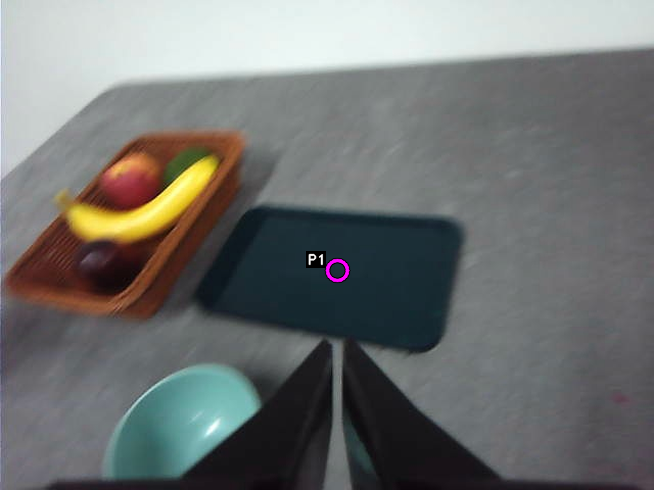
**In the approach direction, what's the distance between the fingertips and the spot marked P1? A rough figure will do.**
Roughly 33 cm.

